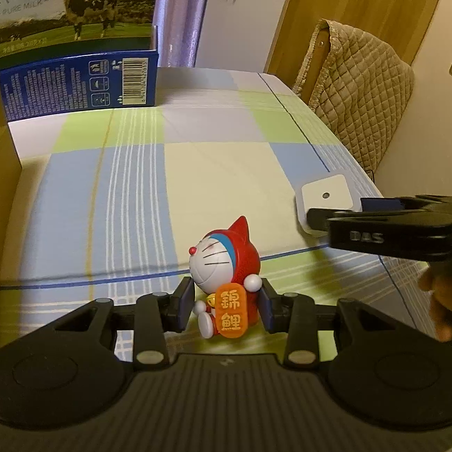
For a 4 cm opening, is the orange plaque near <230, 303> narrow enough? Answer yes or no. yes
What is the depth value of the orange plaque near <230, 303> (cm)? It's about 12.9 cm away.
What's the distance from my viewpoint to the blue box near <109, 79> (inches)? That's 11.5 in.
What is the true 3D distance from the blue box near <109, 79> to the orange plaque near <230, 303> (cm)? Approximately 33.0 cm.
